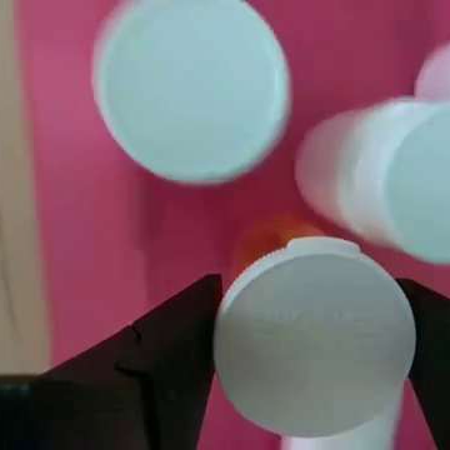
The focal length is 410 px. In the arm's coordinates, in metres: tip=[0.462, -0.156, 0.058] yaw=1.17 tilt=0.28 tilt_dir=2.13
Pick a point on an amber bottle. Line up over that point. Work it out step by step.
Amber bottle: at (314, 336)
Going straight down, the gripper lands at: (313, 299)
Offset right in the picture ≈ -0.007 m
Offset up in the picture ≈ 0.000 m
Picture right, in the arm's axes = (cos(yaw), sin(yaw)) = (cos(1.17), sin(1.17)) = (0.390, 0.921)
Picture up, in the arm's axes = (-sin(yaw), cos(yaw)) = (-0.921, 0.390)
Move = offset right · picture right + offset up · picture up = -0.007 · (0.390, 0.921) + 0.000 · (-0.921, 0.390) = (-0.003, -0.006) m
New position = tip + move = (0.462, -0.156) + (-0.003, -0.006) = (0.459, -0.162) m
Distance to move = √((-0.003)² + (-0.006)²) = 0.007 m
Lined up before the move (within 0.02 m)? 0.007 < 0.02, so yes
